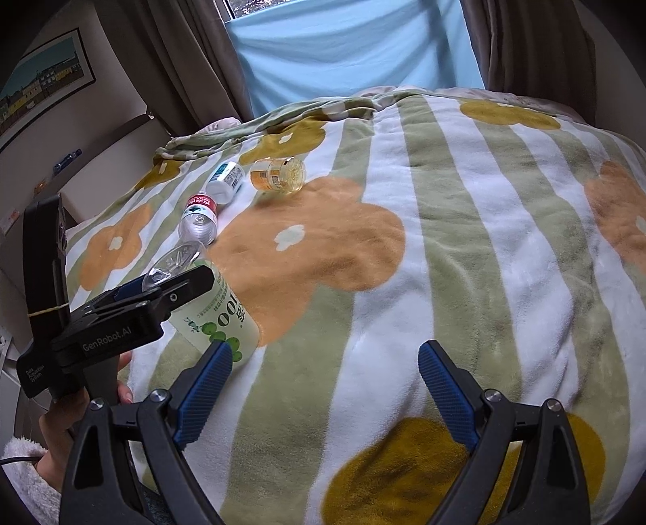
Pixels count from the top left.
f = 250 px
### distance from camera to the spot at x=472, y=127 in cm?
33.3 cm

### distance from camera to the spot at x=225, y=360 in cm?
10.7 cm

### distance from camera to the spot at x=493, y=326 in cm?
15.2 cm

### distance from camera to the spot at x=503, y=311 in cm?
15.7 cm

### distance from camera to the spot at x=263, y=184 in cm?
39.3 cm

